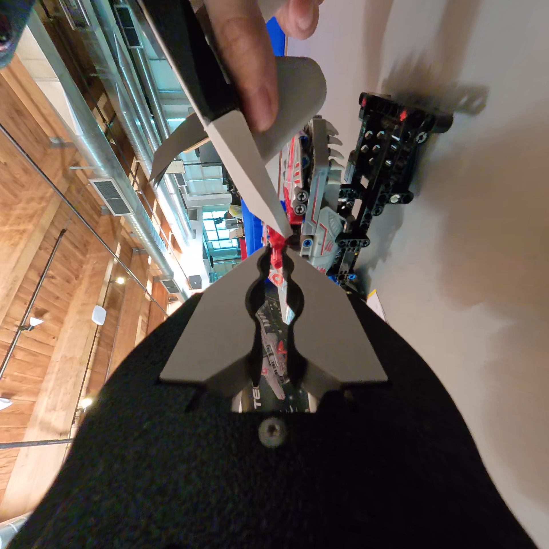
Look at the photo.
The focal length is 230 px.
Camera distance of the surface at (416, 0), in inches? About 4.8 inches.
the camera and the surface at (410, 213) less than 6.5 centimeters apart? No.
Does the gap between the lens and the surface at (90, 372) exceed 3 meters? Yes.
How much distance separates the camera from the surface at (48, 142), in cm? Maybe 332.1 centimeters.
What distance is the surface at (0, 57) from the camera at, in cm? About 11.2 centimeters from the camera.
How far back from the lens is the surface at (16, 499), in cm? Close to 225.6 centimeters.
